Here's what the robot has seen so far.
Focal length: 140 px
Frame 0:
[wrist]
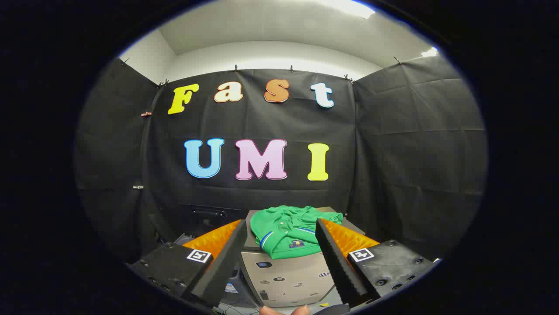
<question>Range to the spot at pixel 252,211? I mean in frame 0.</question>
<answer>60.0 centimeters</answer>
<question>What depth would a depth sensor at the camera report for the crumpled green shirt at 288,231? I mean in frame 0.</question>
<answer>36.0 centimeters</answer>
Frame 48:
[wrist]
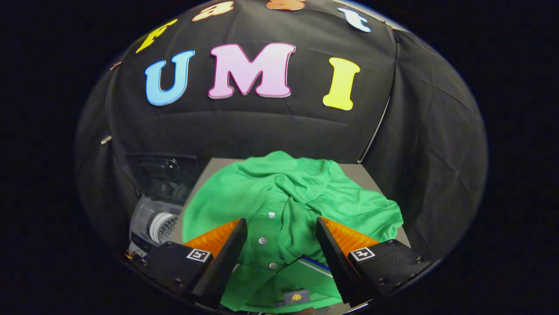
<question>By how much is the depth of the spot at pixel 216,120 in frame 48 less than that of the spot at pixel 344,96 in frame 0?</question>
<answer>47.6 centimeters</answer>
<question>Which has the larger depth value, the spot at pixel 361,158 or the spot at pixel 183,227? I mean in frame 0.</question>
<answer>the spot at pixel 361,158</answer>
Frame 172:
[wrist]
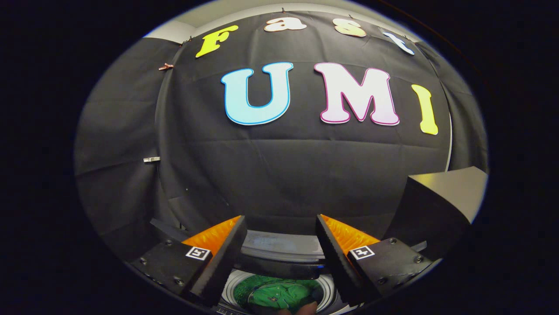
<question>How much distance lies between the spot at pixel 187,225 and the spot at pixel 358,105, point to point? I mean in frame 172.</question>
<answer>121.8 centimeters</answer>
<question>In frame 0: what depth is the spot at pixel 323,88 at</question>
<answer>102.8 centimeters</answer>
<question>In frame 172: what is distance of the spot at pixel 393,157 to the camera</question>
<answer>47.0 centimeters</answer>
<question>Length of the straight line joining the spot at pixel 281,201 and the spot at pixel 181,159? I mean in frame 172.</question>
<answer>59.1 centimeters</answer>
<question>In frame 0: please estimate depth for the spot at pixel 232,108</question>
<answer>94.5 centimeters</answer>
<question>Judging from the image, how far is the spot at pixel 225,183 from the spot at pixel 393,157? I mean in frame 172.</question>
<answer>75.8 centimeters</answer>
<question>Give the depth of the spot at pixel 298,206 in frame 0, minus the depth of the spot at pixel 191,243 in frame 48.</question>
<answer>90.9 centimeters</answer>
